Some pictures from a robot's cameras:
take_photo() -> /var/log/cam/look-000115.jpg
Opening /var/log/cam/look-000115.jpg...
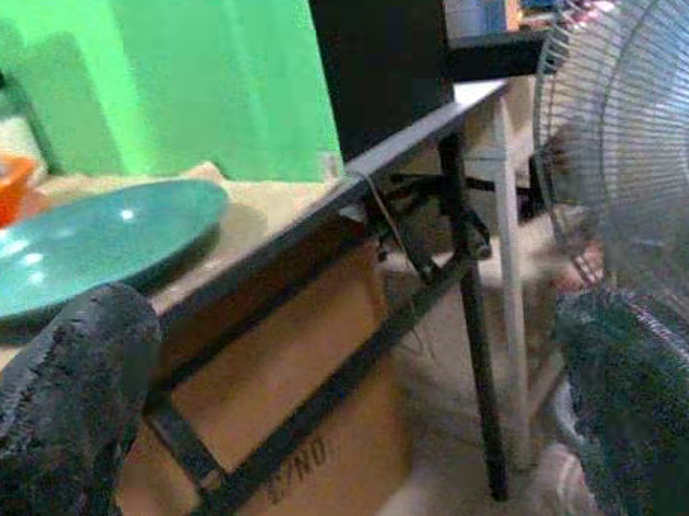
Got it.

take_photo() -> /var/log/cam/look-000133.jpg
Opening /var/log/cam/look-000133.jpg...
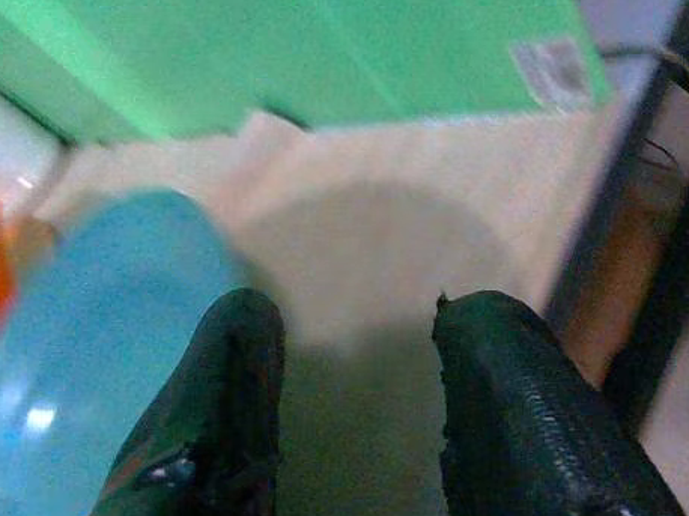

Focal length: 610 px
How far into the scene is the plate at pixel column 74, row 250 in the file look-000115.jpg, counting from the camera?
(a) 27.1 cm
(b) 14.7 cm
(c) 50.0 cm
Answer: (c) 50.0 cm
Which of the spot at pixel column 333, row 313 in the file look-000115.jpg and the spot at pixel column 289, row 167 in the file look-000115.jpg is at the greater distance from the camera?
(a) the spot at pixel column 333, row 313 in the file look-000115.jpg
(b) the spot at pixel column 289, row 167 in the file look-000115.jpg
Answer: (a) the spot at pixel column 333, row 313 in the file look-000115.jpg
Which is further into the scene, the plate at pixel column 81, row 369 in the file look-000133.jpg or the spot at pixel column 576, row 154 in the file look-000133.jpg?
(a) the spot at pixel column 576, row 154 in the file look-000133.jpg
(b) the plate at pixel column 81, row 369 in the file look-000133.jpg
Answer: (b) the plate at pixel column 81, row 369 in the file look-000133.jpg
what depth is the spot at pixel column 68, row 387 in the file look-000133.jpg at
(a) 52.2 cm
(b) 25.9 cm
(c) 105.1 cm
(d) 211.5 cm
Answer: (b) 25.9 cm
